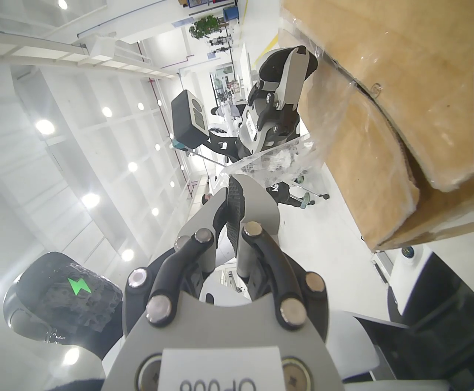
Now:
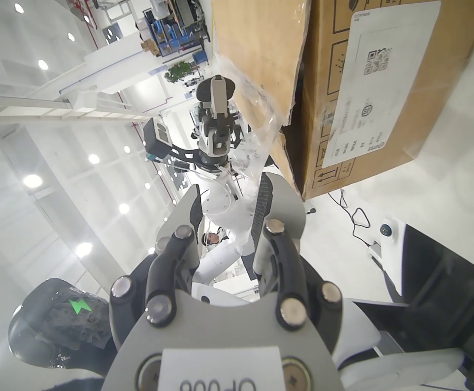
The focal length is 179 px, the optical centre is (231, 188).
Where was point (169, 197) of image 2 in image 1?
[177, 162]
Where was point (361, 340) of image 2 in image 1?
[361, 362]
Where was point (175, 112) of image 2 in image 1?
[195, 72]
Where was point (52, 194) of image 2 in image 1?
[64, 142]
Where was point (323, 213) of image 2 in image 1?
[334, 208]
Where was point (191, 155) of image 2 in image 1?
[225, 145]
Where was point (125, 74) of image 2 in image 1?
[147, 23]
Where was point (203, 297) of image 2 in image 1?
[207, 296]
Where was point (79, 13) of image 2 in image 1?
out of view
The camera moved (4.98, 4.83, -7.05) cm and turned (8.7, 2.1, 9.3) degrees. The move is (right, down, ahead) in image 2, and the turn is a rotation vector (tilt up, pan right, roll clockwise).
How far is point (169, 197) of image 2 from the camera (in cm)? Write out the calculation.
Match in image 1: (177, 162)
Lens distortion: small
Corrected for the turn = (177, 162) rotated by (-8.7, -2.1, -9.3) degrees = (169, 199)
Disparity in y = 199 − 197 = 2 px, too small to triangulate
Estimated depth ≈ 799.3 cm
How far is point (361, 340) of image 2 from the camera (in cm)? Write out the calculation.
Match in image 1: (361, 362)
Lens distortion: too large to triangulate
Estimated depth ≈ 39.1 cm
